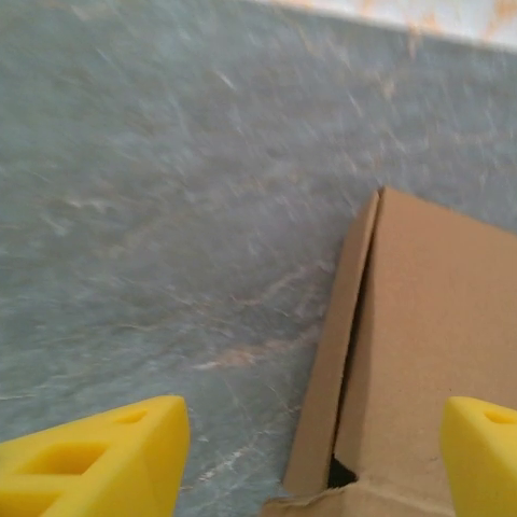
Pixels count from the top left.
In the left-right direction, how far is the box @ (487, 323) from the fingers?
Right: 88 mm
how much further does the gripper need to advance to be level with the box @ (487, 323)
111 mm
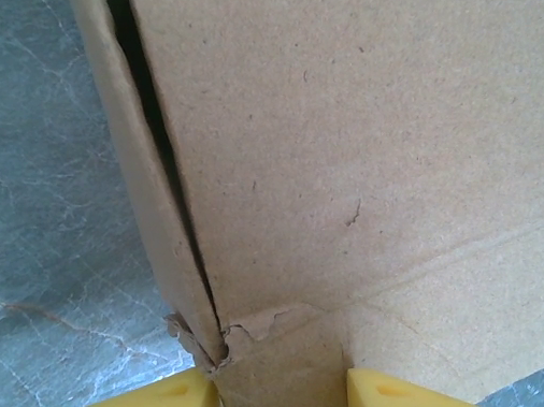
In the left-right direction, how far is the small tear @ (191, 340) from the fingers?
Left: 19 mm
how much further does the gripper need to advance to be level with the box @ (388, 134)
19 mm
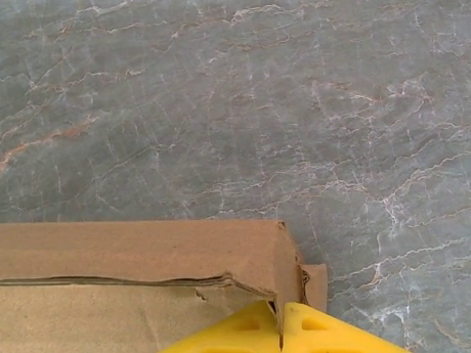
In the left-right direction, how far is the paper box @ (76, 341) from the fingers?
Left: 84 mm
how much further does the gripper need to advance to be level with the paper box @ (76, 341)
45 mm
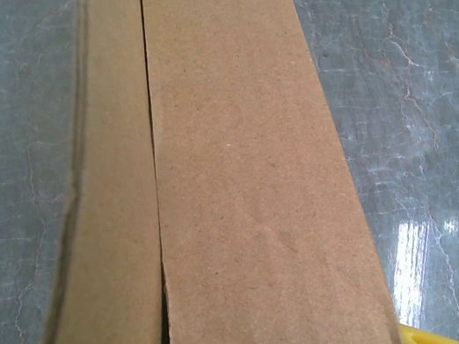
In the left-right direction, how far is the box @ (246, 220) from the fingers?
Left: 8 mm
